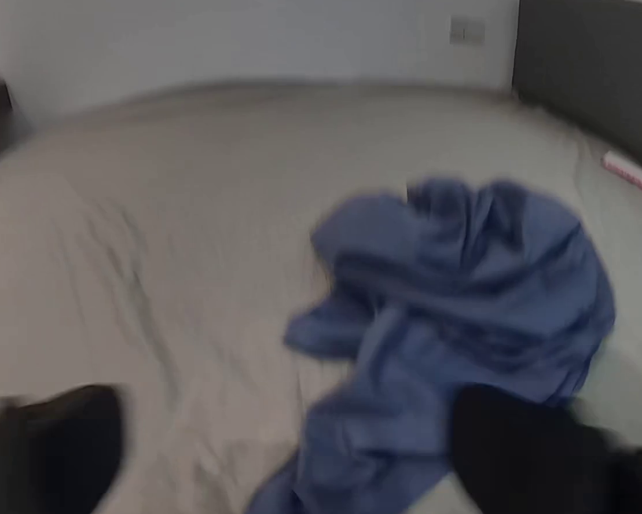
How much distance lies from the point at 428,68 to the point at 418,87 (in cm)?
14.6

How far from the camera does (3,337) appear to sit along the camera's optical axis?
228 millimetres

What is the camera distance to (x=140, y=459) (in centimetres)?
17.6

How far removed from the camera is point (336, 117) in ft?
2.491

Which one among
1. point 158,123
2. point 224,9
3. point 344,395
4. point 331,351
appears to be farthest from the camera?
point 224,9

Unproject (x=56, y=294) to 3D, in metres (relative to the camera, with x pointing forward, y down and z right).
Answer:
(0.285, 0.047, -0.291)

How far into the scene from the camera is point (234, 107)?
0.852 meters

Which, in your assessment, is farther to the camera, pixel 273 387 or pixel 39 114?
pixel 39 114

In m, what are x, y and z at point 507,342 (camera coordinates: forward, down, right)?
(0.226, 0.068, 0.145)

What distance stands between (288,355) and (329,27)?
3.943 feet

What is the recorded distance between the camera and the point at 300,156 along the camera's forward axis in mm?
564

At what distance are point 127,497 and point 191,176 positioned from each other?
46.7 centimetres

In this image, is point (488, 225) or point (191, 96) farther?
point (191, 96)

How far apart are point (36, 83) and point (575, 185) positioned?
1831 millimetres

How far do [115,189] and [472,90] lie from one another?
4.378 ft

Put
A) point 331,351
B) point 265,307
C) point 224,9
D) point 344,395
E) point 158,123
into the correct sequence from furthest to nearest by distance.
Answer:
point 224,9
point 158,123
point 265,307
point 331,351
point 344,395

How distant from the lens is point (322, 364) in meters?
0.251

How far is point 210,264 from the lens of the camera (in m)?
0.337

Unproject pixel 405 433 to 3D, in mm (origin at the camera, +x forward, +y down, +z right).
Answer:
(192, 114, 57)

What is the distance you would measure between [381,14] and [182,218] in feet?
3.727

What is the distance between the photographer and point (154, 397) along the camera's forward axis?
8.47 inches

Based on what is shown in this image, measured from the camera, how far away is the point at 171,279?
12.45 inches

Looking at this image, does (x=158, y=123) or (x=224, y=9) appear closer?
(x=158, y=123)
